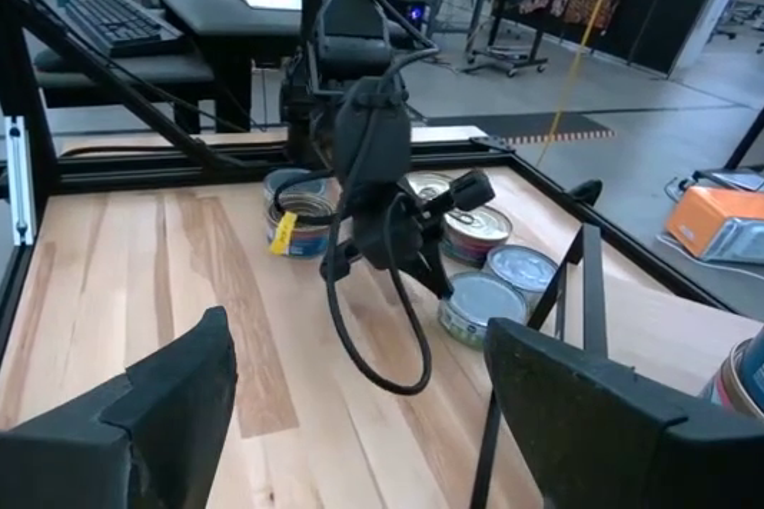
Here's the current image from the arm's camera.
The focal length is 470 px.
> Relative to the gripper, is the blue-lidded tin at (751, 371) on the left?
Nope
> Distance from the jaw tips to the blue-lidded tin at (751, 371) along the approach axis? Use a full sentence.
Ignoring sideways offset, the blue-lidded tin at (751, 371) is ahead of the fingertips along the approach axis by 6.8 cm.
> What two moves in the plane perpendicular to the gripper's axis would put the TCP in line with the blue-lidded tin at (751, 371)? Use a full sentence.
It's 16.8 cm right and 5.9 cm down in the gripper's frame.
